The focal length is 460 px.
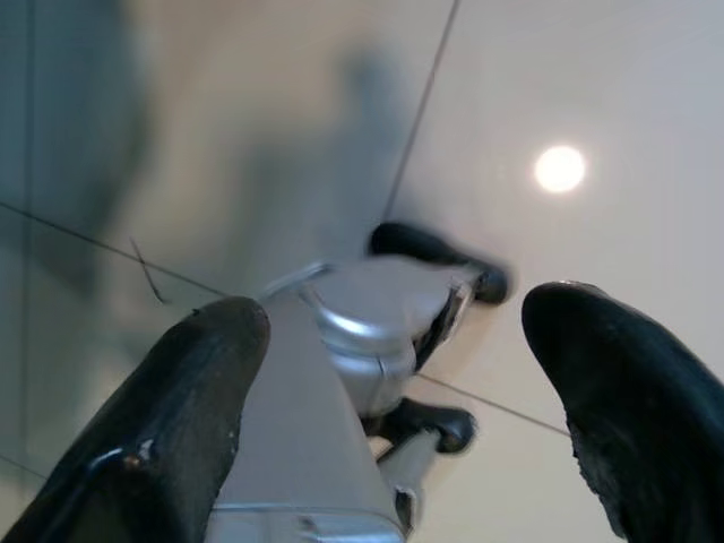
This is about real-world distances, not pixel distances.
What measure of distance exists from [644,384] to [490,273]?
51.9 cm

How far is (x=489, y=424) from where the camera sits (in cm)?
64.3

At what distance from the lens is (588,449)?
0.261ft

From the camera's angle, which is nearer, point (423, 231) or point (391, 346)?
point (391, 346)

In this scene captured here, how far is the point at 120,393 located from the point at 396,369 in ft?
0.668

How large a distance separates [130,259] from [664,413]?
84.2 centimetres

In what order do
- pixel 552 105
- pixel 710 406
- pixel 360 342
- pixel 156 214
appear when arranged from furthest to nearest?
pixel 156 214
pixel 552 105
pixel 360 342
pixel 710 406

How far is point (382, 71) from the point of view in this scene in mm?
556

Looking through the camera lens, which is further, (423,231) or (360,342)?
(423,231)

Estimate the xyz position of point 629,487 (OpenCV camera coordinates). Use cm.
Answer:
(4.2, 3.5, 7.0)

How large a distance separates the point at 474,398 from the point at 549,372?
0.586m

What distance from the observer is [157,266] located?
0.772 meters

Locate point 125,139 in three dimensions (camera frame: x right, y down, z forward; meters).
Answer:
(-0.405, -0.212, 0.787)

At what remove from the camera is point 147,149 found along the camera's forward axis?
77.8cm

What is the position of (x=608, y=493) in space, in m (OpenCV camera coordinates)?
(0.042, 0.039, 0.076)

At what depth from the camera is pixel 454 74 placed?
1.810ft

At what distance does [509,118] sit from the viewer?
54.5 centimetres

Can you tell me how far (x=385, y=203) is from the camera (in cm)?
60.1

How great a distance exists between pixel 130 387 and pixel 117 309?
2.735 feet

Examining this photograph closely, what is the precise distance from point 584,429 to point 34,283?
995 mm

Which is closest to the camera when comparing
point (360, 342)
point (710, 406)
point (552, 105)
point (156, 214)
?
point (710, 406)

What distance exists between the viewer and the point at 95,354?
82.6cm

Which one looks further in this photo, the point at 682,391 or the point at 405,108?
the point at 405,108
